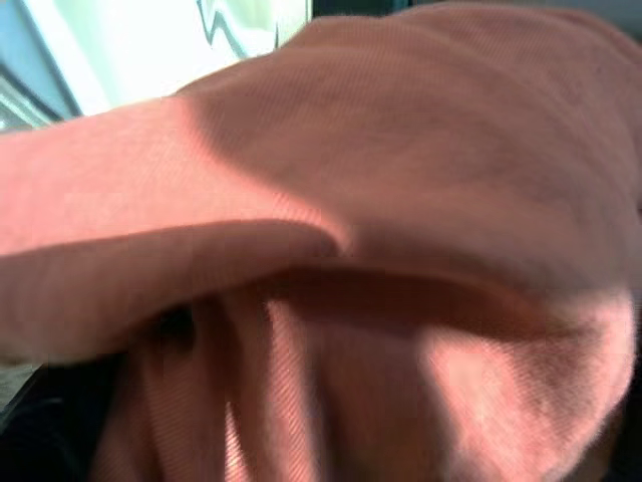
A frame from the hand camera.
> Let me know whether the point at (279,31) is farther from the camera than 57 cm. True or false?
False.
